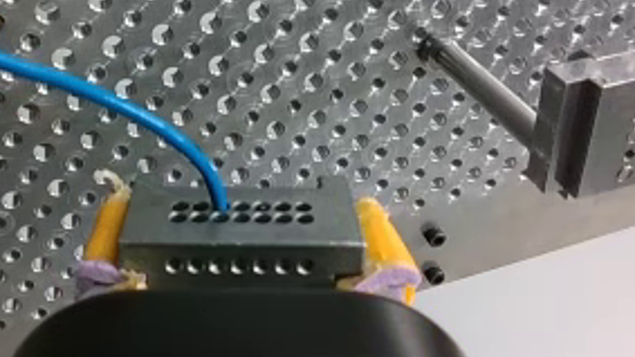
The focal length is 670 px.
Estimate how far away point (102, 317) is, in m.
0.08
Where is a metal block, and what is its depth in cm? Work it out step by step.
Pixel: (615, 97)
Edges: (601, 192), (626, 53)
Apparent size = sqrt((626 - 601)**2 + (192 - 53)**2) = 141 px
Physical size ~ 4.3 cm
Distance = focal length * physical size / apparent size = 670 * 4.3 / 141 = 20.4 cm
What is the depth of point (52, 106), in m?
0.28
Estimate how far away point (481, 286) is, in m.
0.40
